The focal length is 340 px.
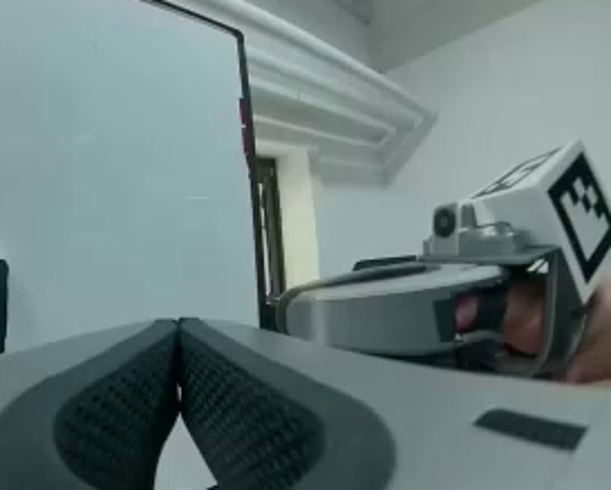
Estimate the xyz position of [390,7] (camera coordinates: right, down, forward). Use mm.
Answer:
(896, -2013, 2651)

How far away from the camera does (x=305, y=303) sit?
13.9 cm

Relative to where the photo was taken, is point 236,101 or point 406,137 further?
point 406,137

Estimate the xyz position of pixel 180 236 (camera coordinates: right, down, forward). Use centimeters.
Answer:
(-19.7, -1.0, 51.8)

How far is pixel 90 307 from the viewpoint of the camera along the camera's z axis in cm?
39.9

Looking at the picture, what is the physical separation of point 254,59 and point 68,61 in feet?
3.576

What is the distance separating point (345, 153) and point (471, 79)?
1.076 metres

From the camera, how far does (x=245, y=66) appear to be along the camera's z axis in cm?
66.2

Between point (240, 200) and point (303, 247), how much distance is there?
5.299ft

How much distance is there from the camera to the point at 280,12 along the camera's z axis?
1.915 m

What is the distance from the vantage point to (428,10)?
2.462m

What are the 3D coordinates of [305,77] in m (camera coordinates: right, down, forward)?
(0.038, -0.823, 1.584)

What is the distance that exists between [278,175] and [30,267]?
2.060 m

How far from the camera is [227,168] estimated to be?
603mm

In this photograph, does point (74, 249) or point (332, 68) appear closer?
point (74, 249)

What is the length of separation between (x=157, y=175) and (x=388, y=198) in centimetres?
252.0

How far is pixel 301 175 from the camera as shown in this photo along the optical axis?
2.216 metres

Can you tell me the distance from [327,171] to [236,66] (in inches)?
68.48

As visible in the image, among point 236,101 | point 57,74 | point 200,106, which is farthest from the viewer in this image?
point 236,101

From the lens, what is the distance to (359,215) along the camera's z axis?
259.5 cm

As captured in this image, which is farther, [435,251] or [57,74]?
[57,74]

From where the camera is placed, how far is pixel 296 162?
2.225 metres

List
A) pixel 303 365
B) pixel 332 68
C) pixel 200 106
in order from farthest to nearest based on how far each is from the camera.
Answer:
pixel 332 68
pixel 200 106
pixel 303 365
